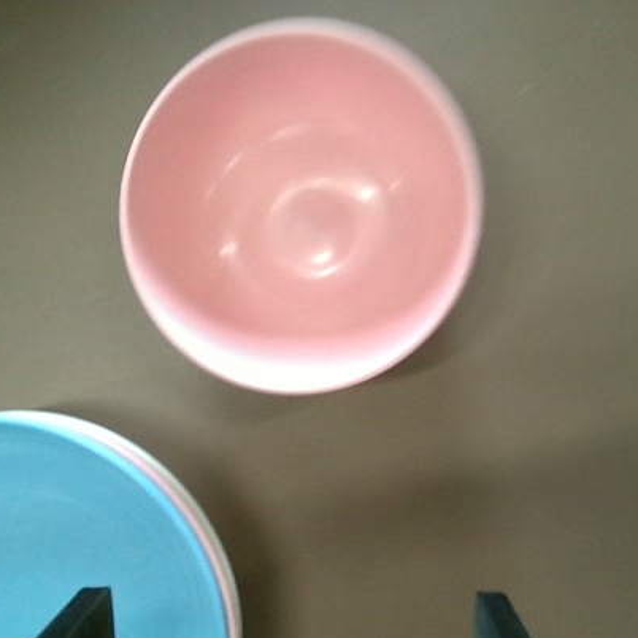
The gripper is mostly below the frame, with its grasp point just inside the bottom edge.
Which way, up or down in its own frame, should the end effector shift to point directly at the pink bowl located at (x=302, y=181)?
up
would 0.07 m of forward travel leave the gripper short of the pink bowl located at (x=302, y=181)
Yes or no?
yes
